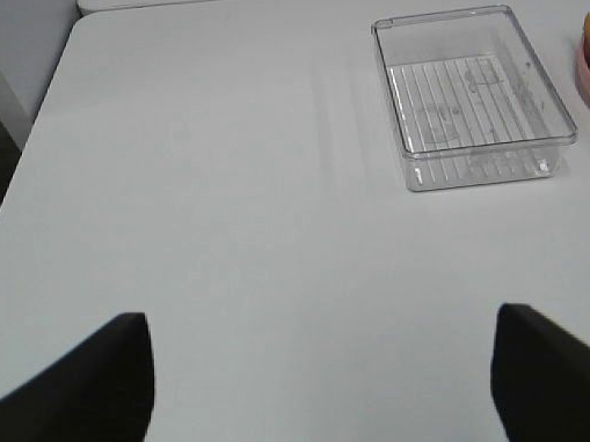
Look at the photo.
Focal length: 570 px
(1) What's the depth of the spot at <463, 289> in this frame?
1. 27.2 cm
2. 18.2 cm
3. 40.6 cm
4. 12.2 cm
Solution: 3
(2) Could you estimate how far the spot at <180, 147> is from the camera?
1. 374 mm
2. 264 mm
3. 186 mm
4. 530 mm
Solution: 4
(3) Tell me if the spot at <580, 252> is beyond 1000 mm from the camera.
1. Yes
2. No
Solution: 2
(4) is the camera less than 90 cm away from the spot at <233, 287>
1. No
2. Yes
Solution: 2
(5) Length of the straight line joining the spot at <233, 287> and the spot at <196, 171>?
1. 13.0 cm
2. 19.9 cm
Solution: 1
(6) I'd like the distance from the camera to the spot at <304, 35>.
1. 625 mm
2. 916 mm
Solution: 1
